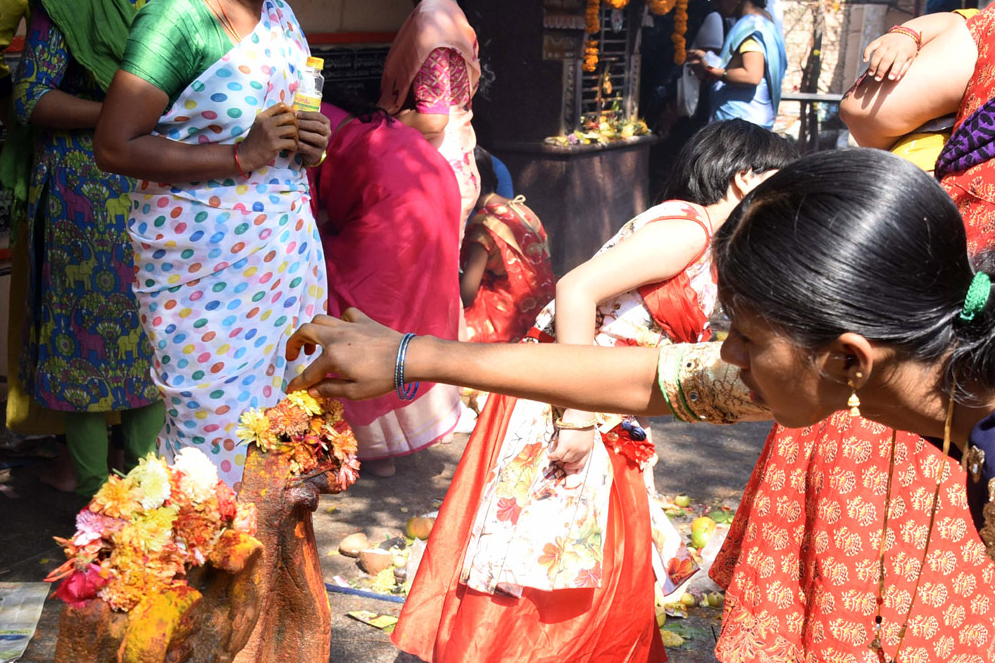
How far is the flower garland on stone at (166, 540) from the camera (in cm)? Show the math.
Edges: (47, 580), (254, 505)
Real span: about 31.7 cm
Span in the image = sqrt((254 - 47)^2 + (580 - 505)^2) = 220 px
Focal length: about 1130 px
Depth = focal length * real span / span in the image = 1130 * 31.7 / 220 = 162.8 cm
